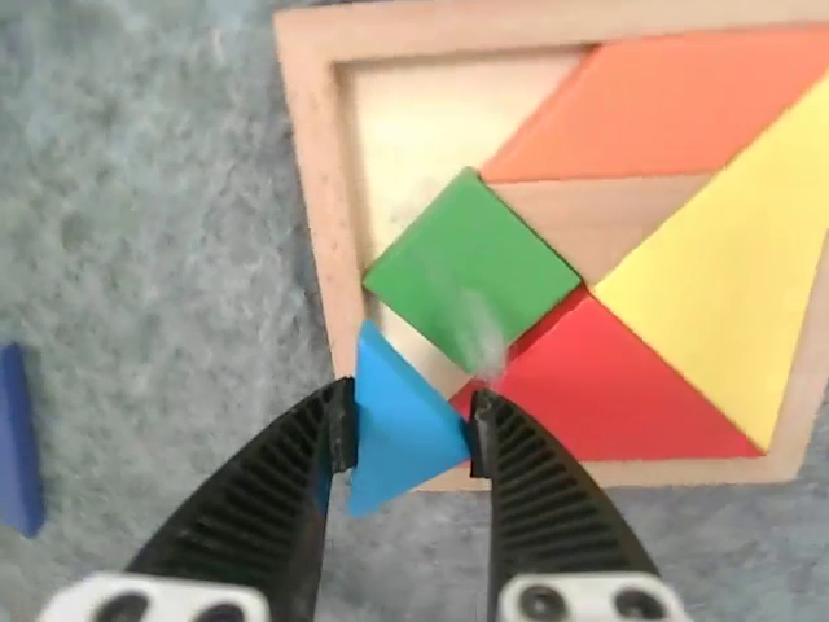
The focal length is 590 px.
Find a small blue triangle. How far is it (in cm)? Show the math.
Location: (395, 434)
Opposite edges: (358, 418), (463, 420)
Apparent size = sqrt((463 - 358)**2 + (420 - 418)**2) = 105 px
Actual size ~ 2.3 cm
Distance = focal length * actual size / apparent size = 590 * 2.3 / 105 = 12.9 cm
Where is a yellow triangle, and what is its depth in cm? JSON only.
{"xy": [738, 287], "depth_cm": 13.7}
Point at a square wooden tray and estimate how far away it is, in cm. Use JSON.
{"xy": [312, 170], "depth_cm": 12.8}
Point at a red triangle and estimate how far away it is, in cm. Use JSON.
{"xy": [609, 395], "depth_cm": 15.2}
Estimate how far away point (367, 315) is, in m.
0.143
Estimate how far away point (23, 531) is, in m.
0.176
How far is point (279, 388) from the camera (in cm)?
16.1
